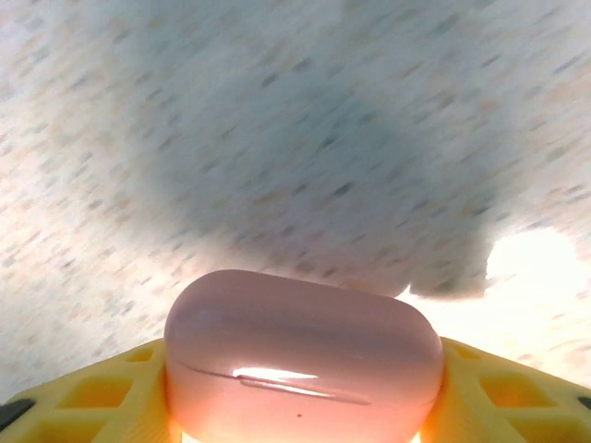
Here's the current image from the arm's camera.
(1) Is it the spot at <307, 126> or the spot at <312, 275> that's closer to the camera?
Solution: The spot at <307, 126>.
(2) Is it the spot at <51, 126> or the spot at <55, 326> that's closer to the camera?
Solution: The spot at <51, 126>.
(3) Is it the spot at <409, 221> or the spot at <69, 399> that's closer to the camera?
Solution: The spot at <69, 399>.
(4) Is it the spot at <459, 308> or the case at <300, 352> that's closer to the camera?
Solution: The case at <300, 352>.
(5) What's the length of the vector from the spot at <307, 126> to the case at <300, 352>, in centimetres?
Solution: 5.2 centimetres.
